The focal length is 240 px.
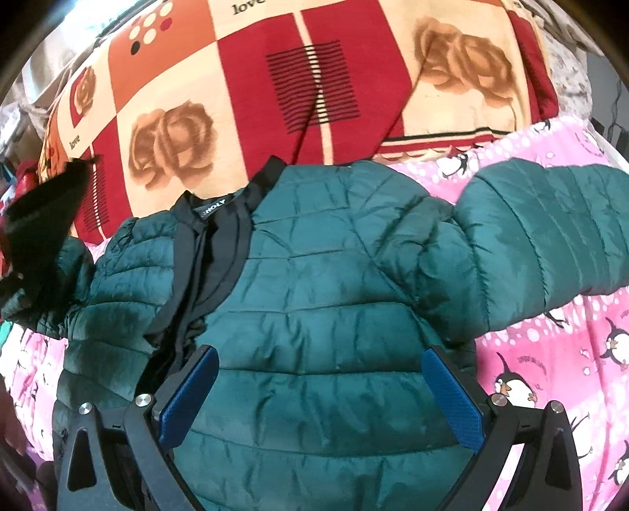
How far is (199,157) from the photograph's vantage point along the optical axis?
1.014 feet

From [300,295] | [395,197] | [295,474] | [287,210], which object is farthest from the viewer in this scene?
[287,210]

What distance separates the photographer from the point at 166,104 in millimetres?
266

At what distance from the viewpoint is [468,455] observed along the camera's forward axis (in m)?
0.089

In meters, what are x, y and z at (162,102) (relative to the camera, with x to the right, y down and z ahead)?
(-0.259, -0.296, 0.264)

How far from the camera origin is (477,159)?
9.32 inches

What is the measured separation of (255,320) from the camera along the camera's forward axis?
0.176 m

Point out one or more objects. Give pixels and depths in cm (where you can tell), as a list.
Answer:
- dark green quilted puffer jacket (334, 298): 17.4 cm
- pink penguin sheet (558, 353)

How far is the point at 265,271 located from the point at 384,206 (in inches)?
4.81

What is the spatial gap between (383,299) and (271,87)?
316mm

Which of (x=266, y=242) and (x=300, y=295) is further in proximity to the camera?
(x=266, y=242)

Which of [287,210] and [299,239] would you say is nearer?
[299,239]

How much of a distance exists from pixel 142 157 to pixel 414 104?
452mm

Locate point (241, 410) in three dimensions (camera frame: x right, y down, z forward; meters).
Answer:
(-0.048, 0.083, 0.131)

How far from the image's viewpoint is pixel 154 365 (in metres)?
0.153

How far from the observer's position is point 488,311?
0.108 metres

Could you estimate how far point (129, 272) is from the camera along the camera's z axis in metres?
0.233

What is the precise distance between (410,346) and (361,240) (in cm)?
9.8
